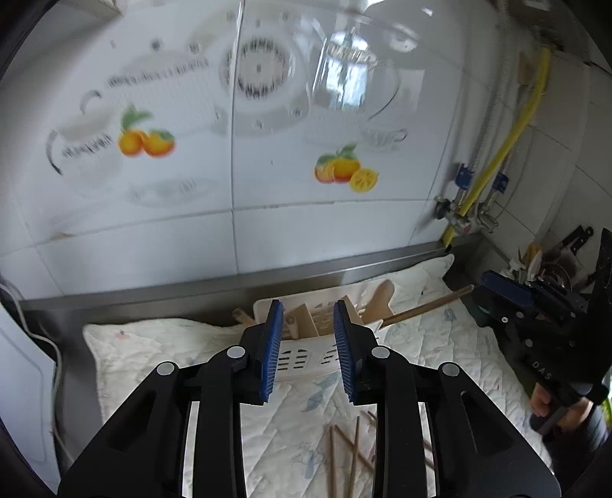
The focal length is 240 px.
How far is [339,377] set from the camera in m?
0.336

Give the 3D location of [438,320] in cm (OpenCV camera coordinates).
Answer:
(28.7, 16.0, 44.4)

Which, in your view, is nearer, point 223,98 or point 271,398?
point 223,98

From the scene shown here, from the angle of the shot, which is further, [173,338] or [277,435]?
[173,338]

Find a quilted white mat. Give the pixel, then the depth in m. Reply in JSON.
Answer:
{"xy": [160, 344], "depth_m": 0.306}

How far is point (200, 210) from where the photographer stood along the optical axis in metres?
0.253

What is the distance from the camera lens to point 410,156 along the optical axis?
31.1cm

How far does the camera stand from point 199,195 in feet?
0.792

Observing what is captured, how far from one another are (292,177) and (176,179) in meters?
0.136

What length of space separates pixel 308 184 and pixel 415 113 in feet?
0.607

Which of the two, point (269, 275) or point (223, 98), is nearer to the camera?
point (223, 98)

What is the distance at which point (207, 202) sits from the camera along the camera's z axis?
251mm

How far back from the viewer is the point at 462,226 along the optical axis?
0.361 metres

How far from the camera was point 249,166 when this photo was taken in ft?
0.798

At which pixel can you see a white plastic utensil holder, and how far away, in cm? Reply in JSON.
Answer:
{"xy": [301, 356], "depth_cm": 26.8}

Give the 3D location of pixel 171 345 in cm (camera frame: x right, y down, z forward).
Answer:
(-22.2, 15.8, 31.3)

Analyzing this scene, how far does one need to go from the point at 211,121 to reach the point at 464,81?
378 millimetres

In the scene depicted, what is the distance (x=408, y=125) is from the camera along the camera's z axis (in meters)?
0.275

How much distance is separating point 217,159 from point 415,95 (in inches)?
10.47
